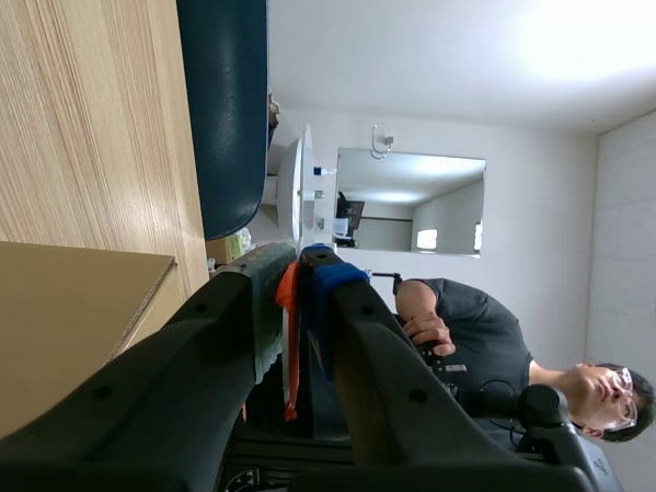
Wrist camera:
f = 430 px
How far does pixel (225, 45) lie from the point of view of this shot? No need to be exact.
20 inches
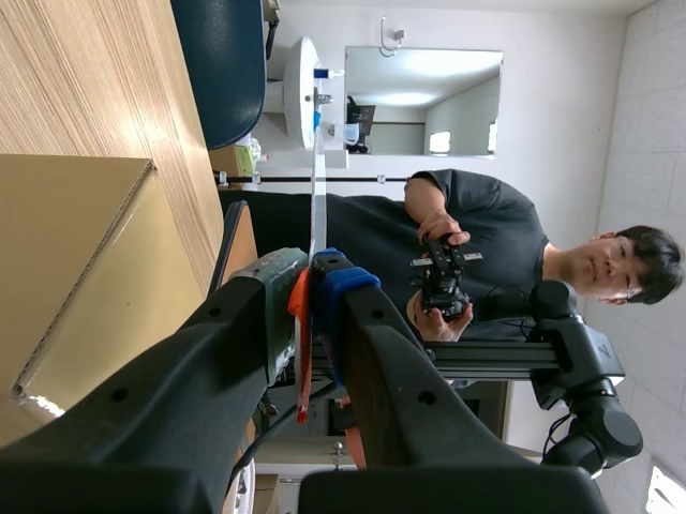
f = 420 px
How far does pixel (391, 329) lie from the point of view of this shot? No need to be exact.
3 inches
